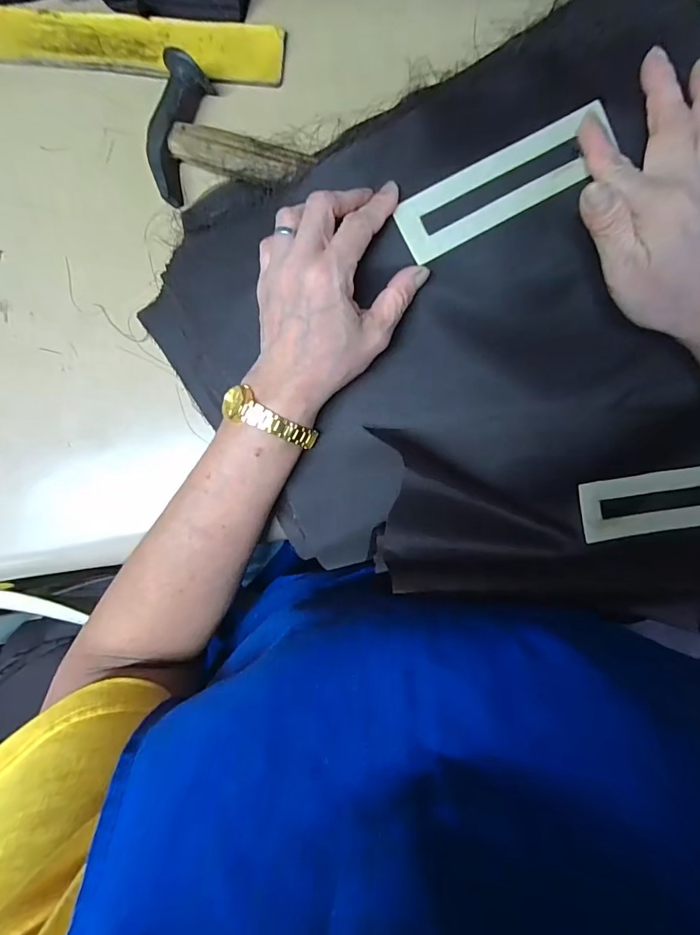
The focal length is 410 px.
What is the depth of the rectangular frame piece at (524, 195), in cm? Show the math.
Edge pixels: (403, 239), (611, 127)
Physical size ≈ 15.8 cm
Size in pixels = √((611 − 403)² + (239 − 127)²) = 236 px
Depth = focal length × physical size / size in pixels = 410 × 15.8 / 236 = 27.4 cm
